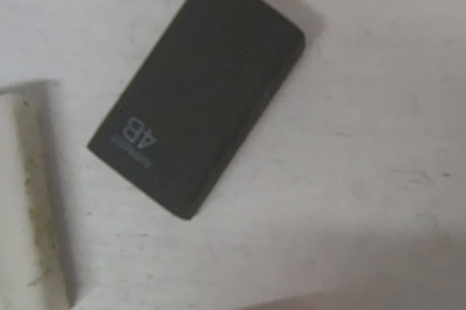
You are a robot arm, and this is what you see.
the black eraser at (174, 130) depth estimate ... 95 millimeters
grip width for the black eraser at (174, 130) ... 25 millimeters
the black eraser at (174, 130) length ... 44 millimeters
